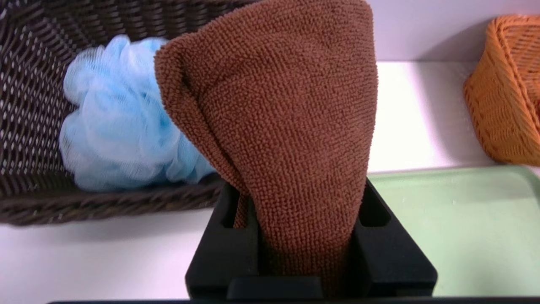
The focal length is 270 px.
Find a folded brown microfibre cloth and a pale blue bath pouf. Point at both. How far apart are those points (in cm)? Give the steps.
Folded brown microfibre cloth: at (278, 139), depth ~ 7.0 cm
Pale blue bath pouf: at (118, 135), depth ~ 17.0 cm
Difference in the image plane ~ 9.8 cm
Depth difference = 17.0 - 7.0 = 10.0 cm
Straight-line distance = sqrt(difference in the image plane**2 + depth difference**2) = sqrt(9.8**2 + 10.0**2) = 14.0 cm
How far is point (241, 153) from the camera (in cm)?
7.3
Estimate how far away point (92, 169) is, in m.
0.19
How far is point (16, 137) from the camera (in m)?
0.23
